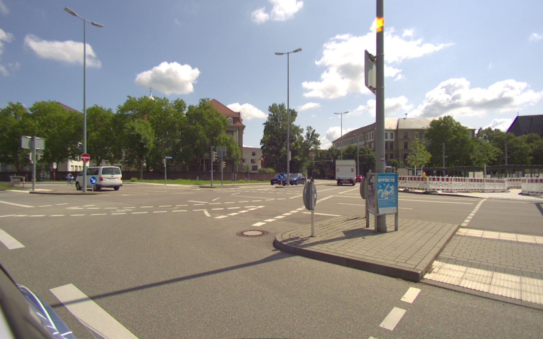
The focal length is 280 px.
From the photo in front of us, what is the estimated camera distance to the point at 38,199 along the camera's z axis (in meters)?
18.0

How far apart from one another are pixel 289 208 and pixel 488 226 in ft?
21.1

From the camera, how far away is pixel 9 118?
6545 centimetres

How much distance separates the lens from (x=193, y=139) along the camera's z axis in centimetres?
6063

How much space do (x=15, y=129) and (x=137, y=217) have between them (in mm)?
73477

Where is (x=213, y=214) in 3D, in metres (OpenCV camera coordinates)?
(-1.95, 1.62, 10.22)

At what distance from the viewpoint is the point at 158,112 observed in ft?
202

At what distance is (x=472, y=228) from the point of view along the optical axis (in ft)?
23.4

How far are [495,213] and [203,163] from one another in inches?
2807

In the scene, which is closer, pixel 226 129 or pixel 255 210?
pixel 255 210

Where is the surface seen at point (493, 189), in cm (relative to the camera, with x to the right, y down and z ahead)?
(1789, 164, 2237)

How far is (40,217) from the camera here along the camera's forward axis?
10.2 metres

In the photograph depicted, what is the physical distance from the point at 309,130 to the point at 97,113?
52224mm

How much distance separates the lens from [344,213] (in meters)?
10.1

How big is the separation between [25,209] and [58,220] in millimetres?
5300

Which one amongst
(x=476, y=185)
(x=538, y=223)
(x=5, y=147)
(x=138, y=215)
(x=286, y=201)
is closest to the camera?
(x=538, y=223)

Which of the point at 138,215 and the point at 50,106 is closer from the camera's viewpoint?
the point at 138,215

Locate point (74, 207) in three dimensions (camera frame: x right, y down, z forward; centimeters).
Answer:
(-887, 174, 1299)

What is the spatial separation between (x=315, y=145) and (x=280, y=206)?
6897cm

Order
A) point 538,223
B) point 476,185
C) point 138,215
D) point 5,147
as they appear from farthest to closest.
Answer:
point 5,147
point 476,185
point 138,215
point 538,223

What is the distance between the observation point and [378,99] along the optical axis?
19.9 ft

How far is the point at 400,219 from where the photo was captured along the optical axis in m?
6.14

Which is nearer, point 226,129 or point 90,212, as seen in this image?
point 90,212
